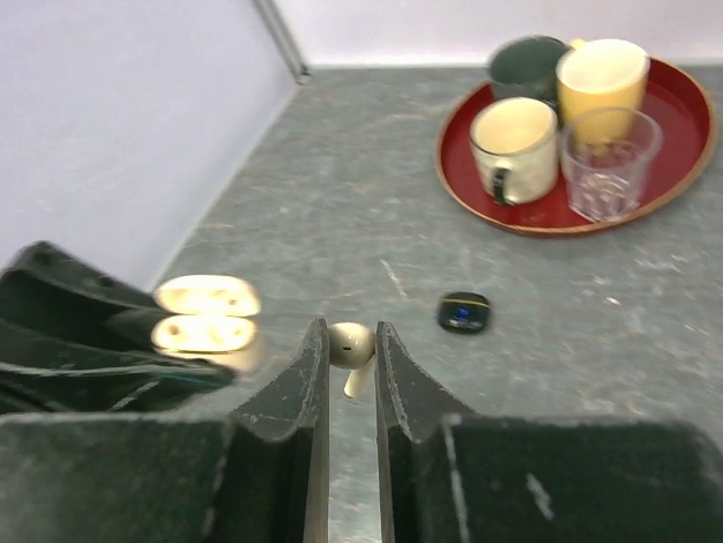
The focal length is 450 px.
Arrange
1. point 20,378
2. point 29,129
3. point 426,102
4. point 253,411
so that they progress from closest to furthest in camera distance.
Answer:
point 253,411 → point 20,378 → point 29,129 → point 426,102

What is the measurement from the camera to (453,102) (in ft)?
2.21

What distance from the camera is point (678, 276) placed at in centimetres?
42.4

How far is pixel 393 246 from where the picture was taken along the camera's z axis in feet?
1.86

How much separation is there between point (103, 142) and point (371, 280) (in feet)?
1.48

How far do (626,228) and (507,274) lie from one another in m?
0.13

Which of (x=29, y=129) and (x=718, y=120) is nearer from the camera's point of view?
(x=718, y=120)

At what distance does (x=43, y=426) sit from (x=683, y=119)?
25.30 inches

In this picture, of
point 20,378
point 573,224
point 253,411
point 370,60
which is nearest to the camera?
point 253,411

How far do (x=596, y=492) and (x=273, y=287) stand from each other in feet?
1.93

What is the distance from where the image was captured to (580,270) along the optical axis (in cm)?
46.2

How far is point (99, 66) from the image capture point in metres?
0.63

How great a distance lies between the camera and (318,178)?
0.69 m

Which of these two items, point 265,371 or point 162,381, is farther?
point 265,371

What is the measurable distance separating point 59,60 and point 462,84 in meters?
0.56

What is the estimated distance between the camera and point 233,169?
0.79 meters

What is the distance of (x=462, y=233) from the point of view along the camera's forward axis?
539mm

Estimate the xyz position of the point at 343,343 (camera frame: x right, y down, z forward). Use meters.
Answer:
(-0.006, 0.022, 0.141)

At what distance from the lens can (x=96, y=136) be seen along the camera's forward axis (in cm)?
64.6

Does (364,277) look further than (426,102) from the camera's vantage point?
No

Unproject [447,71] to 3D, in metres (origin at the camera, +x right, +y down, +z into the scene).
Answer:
(0.138, -0.322, 0.722)

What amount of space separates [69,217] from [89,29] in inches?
10.21

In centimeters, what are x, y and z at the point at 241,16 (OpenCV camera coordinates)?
(-21.3, -45.4, 79.8)
